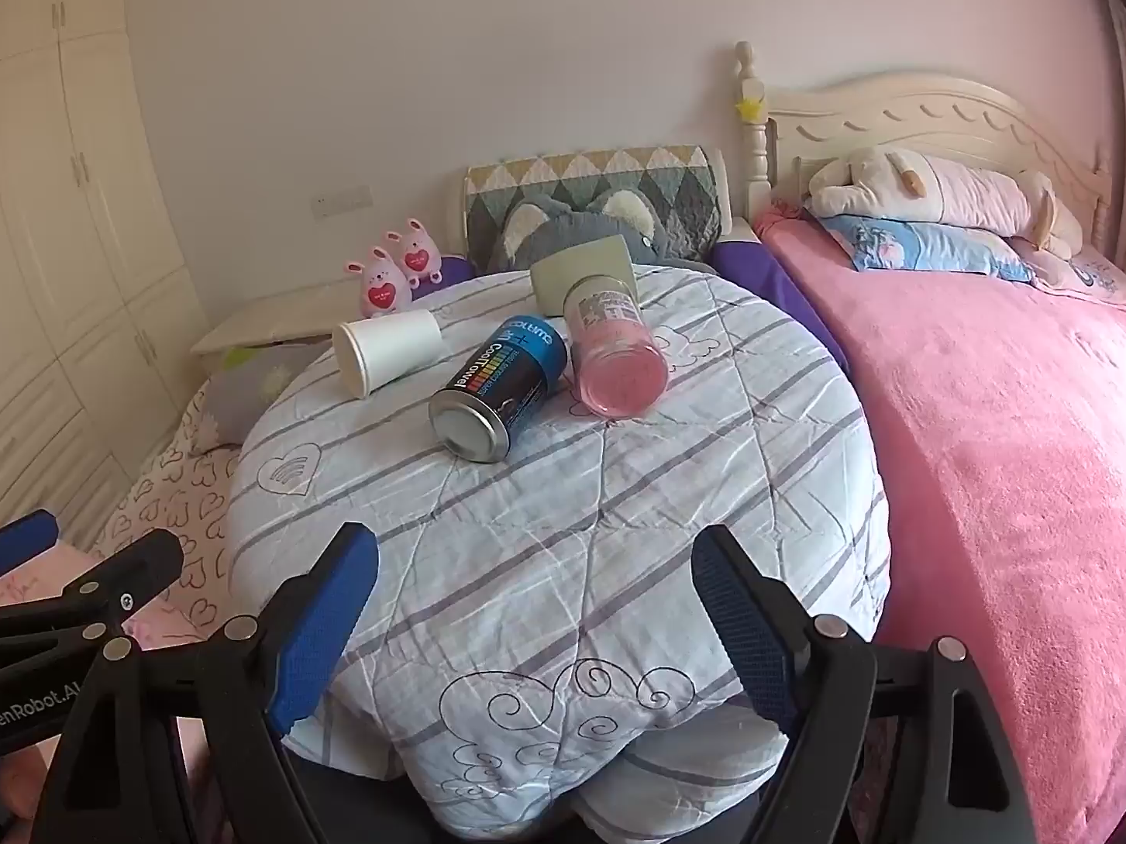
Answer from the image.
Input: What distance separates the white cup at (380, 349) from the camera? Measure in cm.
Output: approximately 41.5 cm
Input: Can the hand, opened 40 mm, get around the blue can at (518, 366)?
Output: no
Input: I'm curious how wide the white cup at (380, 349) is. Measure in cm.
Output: approximately 5.9 cm
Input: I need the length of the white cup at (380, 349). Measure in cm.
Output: approximately 10.3 cm
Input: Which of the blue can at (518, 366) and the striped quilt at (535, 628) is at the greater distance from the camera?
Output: the blue can
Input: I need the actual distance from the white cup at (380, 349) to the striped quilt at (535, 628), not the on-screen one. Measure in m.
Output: approximately 0.287 m
